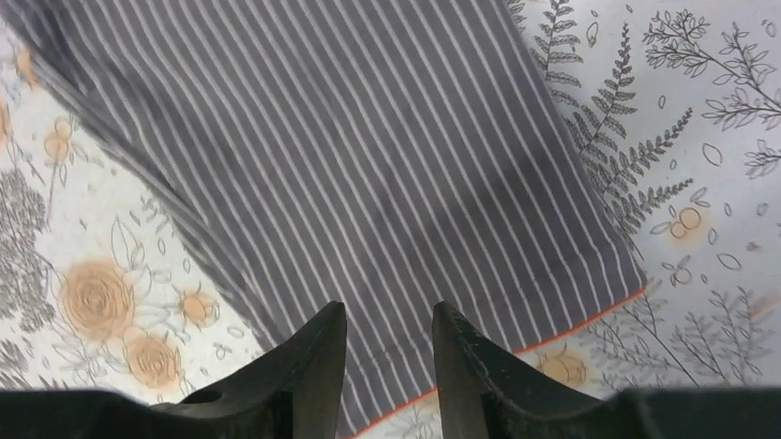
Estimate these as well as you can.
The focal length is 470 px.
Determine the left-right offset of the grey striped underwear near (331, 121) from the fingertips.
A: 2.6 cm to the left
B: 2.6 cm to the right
A
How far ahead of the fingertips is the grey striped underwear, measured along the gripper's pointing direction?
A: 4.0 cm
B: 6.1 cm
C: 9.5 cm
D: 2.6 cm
C
